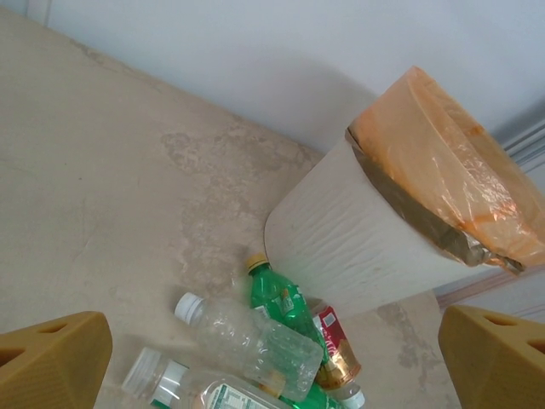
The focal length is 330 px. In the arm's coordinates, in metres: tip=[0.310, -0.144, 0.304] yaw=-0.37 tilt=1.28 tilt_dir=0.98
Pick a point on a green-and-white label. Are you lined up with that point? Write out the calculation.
Green-and-white label: pixel (226, 396)
Going straight down, the gripper lands: below the image
Gap right in the image: about 0.115 m
Gap up in the image: about 0.037 m
Image right, in the arm's axes = (cos(yaw), sin(yaw)) = (cos(-0.37), sin(-0.37)) = (0.932, -0.362)
Image up, in the arm's axes = (-sin(yaw), cos(yaw)) = (0.362, 0.932)
Move = gap right * image right + gap up * image up = 0.115 * (0.932, -0.362) + 0.037 * (0.362, 0.932) = (0.121, -0.007) m
New position = tip + move = (0.310, -0.144) + (0.121, -0.007) = (0.431, -0.151) m
Length of the move = sqrt(0.121^2 + (-0.007)^2) = 0.121 m
Lined up (within 0.02 m)? 0.121 >= 0.02, so no
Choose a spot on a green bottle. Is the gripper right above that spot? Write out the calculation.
Green bottle: pixel (277, 298)
Going straight down, the gripper lands: below the image
Gap right in the image: about 0.181 m
Gap up in the image: about 0.158 m
Image right, in the arm's axes = (cos(yaw), sin(yaw)) = (cos(-0.37), sin(-0.37)) = (0.932, -0.362)
Image up, in the arm's axes = (-sin(yaw), cos(yaw)) = (0.362, 0.932)
Move = gap right * image right + gap up * image up = 0.181 * (0.932, -0.362) + 0.158 * (0.362, 0.932) = (0.226, 0.082) m
New position = tip + move = (0.310, -0.144) + (0.226, 0.082) = (0.536, -0.062) m
Length of the move = sqrt(0.226^2 + 0.082^2) = 0.240 m
Lined up (within 0.02 m)? 0.240 >= 0.02, so no
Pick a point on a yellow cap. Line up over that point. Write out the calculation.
Yellow cap: pixel (258, 259)
Going straight down, the gripper lands: below the image
Gap right in the image: about 0.158 m
Gap up in the image: about 0.214 m
Image right, in the arm's axes = (cos(yaw), sin(yaw)) = (cos(-0.37), sin(-0.37)) = (0.932, -0.362)
Image up, in the arm's axes = (-sin(yaw), cos(yaw)) = (0.362, 0.932)
Move = gap right * image right + gap up * image up = 0.158 * (0.932, -0.362) + 0.214 * (0.362, 0.932) = (0.225, 0.142) m
New position = tip + move = (0.310, -0.144) + (0.225, 0.142) = (0.535, -0.002) m
Length of the move = sqrt(0.225^2 + 0.142^2) = 0.266 m
Lined up already (within 0.02 m)? 0.266 >= 0.02, so no
